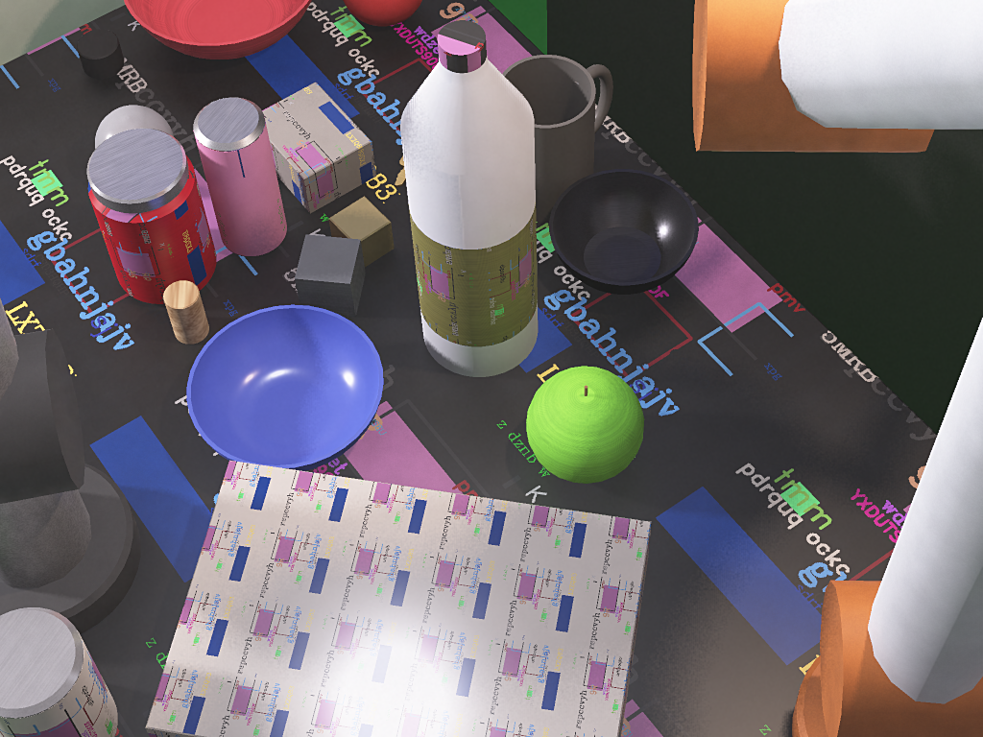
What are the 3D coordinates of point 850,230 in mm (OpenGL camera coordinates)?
(338, 130, -1644)

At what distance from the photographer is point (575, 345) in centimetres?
132.5

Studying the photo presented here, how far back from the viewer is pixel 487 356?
4.231 feet

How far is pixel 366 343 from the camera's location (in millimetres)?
1283

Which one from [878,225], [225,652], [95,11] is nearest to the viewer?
[225,652]

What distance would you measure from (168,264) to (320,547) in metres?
0.277

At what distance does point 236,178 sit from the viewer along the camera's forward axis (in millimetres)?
1300

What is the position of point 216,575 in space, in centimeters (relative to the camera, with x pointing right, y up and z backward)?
(-18.3, -13.8, -116.1)

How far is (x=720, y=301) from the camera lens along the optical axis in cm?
134.4

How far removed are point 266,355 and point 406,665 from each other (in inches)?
11.87

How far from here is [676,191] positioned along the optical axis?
1.352 metres

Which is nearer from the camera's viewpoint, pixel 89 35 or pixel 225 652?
pixel 225 652

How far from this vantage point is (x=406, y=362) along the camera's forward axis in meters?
1.321

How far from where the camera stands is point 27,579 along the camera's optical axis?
1.174 meters

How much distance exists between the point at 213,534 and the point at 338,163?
0.349m

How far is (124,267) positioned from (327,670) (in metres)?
0.381

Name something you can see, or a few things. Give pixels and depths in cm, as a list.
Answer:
- jar (151,213): 127.0 cm
- bowl (285,388): 130.7 cm

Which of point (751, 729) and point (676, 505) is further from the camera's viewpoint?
point (676, 505)
